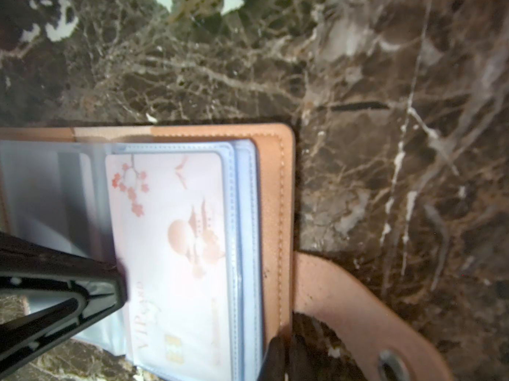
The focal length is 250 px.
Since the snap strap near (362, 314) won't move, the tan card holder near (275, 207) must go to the right in the image to meet it.
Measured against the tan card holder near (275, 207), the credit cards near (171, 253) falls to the left in the image.
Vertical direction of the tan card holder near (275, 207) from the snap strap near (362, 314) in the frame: up
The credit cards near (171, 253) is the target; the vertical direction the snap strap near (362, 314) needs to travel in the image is up.
